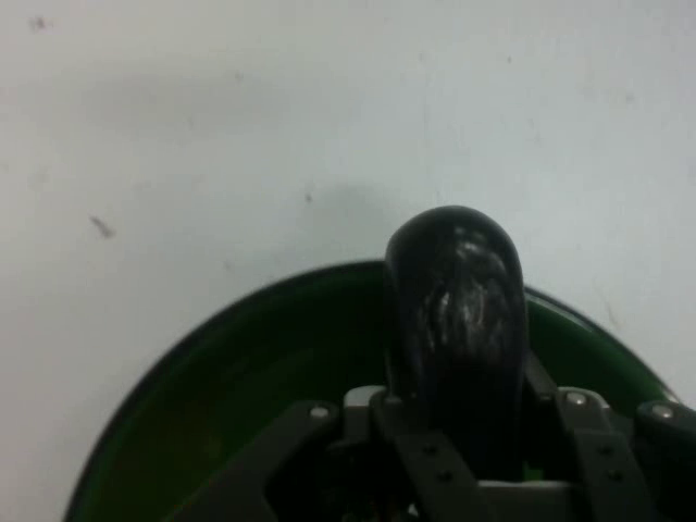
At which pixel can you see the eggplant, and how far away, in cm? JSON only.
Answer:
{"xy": [458, 314], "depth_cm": 14.9}

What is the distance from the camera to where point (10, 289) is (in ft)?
0.86

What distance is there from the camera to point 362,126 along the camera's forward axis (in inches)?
11.04

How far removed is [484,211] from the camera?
0.27m

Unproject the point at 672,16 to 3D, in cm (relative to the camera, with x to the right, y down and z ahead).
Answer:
(14.4, -10.8, 29.4)

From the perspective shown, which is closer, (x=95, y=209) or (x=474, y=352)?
(x=474, y=352)

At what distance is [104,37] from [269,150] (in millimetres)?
91

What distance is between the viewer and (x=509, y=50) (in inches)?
11.41

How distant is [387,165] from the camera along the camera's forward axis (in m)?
0.28

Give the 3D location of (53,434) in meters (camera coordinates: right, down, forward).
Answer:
(-0.110, 0.065, 0.249)

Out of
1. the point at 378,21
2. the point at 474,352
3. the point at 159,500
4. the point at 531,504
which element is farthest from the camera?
the point at 378,21

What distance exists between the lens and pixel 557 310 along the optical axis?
0.820 feet

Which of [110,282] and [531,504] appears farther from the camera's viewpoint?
[110,282]

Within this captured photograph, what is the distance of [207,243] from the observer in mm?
267

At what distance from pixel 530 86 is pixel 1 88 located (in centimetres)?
22.6

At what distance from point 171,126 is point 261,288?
8.2 cm

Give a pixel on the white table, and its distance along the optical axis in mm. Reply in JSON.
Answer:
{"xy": [218, 132], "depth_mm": 279}

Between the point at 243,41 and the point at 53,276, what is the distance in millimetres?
128

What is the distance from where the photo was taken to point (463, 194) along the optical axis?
0.27 meters
